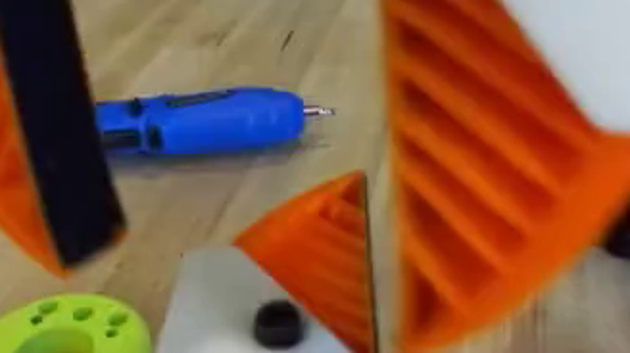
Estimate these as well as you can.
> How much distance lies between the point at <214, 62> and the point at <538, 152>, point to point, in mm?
553 mm
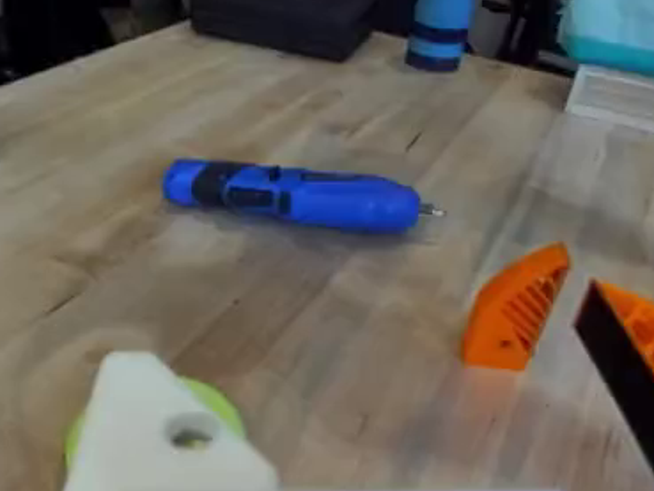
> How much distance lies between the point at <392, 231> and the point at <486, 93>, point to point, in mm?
393 mm
